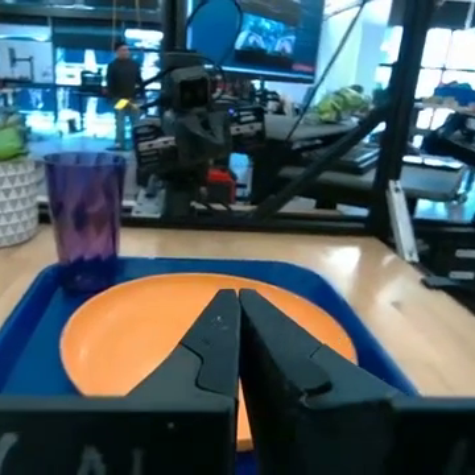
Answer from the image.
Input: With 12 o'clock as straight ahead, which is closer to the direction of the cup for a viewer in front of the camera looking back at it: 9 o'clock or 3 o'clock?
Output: 3 o'clock
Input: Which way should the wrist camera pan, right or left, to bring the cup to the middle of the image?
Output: left
